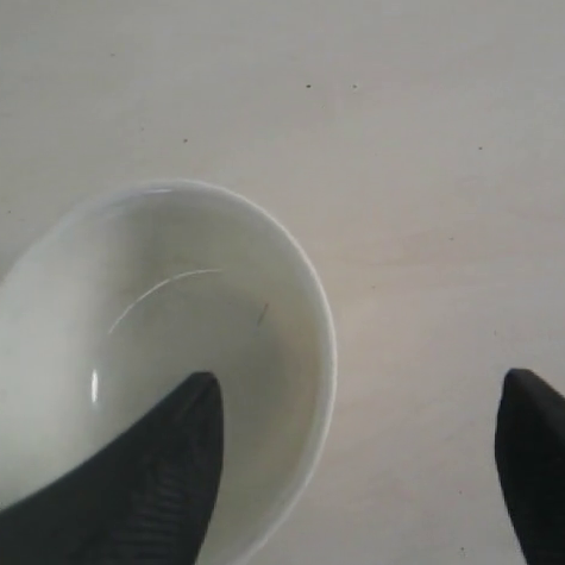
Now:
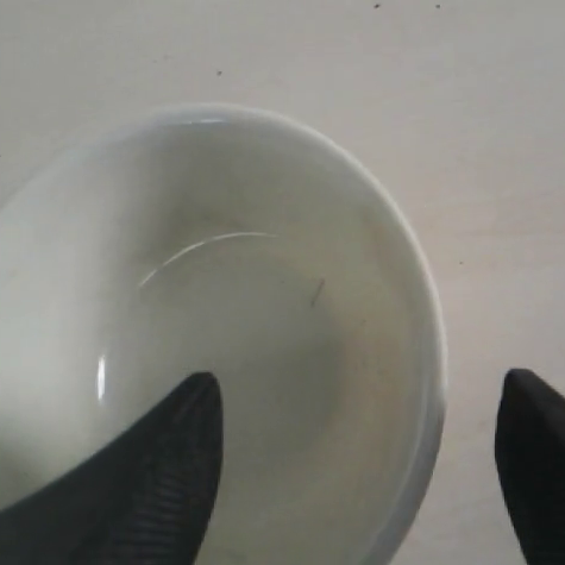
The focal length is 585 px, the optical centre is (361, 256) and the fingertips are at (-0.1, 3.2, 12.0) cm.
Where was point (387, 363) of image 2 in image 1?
[317, 367]
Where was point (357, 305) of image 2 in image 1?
[293, 323]
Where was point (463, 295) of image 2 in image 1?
[375, 313]
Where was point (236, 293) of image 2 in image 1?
[199, 317]
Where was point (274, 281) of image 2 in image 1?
[229, 307]
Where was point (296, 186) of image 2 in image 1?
[238, 236]
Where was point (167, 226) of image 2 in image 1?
[143, 268]
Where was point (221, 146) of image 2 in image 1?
[182, 209]
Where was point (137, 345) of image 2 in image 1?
[121, 362]
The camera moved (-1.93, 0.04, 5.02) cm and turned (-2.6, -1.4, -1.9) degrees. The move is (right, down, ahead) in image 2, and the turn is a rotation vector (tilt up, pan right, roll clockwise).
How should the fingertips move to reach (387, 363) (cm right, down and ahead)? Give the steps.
Match in image 1: (317, 367)
Lens distortion: small
With the camera's turn undone = (317, 367) rotated by (2.6, 1.4, 1.9) degrees = (328, 338)
Parallax in x = 328 − 387 = -59 px
Pixels from centre = 328 − 361 = -33 px
Depth = (focal length × move right − pixels from centre × move ahead) ÷ parallax = (585 × (-1.93) − (-33) × 5.02) ÷ (-59) = (-1129.05 − (-165.66)) ÷ (-59) = -963.39 ÷ (-59) = 16.3 cm
Right of the camera = (x − centre x) × depth ÷ focal length = (387 − 361) × 16.3 ÷ 585 = 0.7 cm
Down from the camera = (y − centre y) × depth ÷ focal length = (363 − 256) × 16.3 ÷ 585 = 3.0 cm
From the fingertips = (right, down, depth) − fingertips = (0.7, 3.0, 16.3) − (-0.1, 3.2, 12.0) = (0.8, -0.2, 4.3) cm
Between the fingers? no
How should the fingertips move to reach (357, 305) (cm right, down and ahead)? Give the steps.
Match in image 1: (293, 323)
Lens distortion: small
With the camera's turn undone = (293, 323) rotated by (2.6, 1.4, 1.9) degrees = (306, 294)
Parallax in x = 306 − 357 = -51 px
Pixels from centre = 306 − 361 = -55 px
Depth = (focal length × move right − pixels from centre × move ahead) ÷ parallax = (585 × (-1.93) − (-55) × 5.02) ÷ (-51) = (-1129.05 − (-276.1)) ÷ (-51) = -852.95 ÷ (-51) = 16.7 cm
Right of the camera = (x − centre x) × depth ÷ focal length = (357 − 361) × 16.7 ÷ 585 = -0.1 cm
Down from the camera = (y − centre y) × depth ÷ focal length = (305 − 256) × 16.7 ÷ 585 = 1.4 cm
From the fingertips = (right, down, depth) − fingertips = (-0.1, 1.4, 16.7) − (-0.1, 3.2, 12.0) = (0.0, -1.8, 4.7) cm
Between the fingers? no
